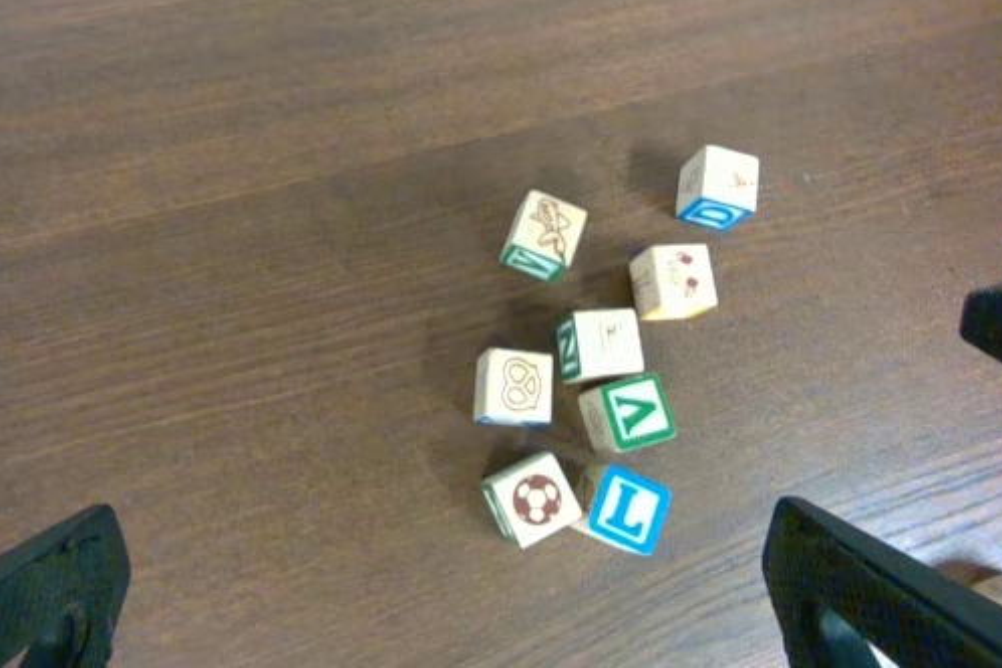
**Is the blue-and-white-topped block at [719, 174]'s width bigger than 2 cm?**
Yes.

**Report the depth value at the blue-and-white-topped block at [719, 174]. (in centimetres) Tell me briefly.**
33.3 cm from the camera.

